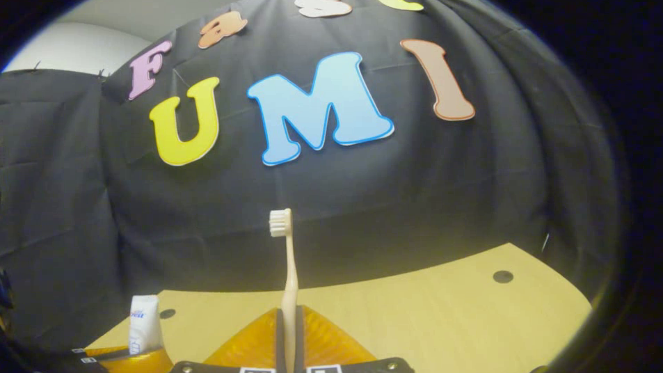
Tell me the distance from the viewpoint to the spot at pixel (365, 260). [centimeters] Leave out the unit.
56.3
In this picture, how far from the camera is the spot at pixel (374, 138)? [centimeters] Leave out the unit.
54.2
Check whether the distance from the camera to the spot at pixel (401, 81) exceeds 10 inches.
Yes
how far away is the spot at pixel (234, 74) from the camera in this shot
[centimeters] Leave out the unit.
58.8
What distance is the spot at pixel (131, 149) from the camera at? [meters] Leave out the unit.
0.607
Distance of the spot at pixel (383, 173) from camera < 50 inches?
Yes
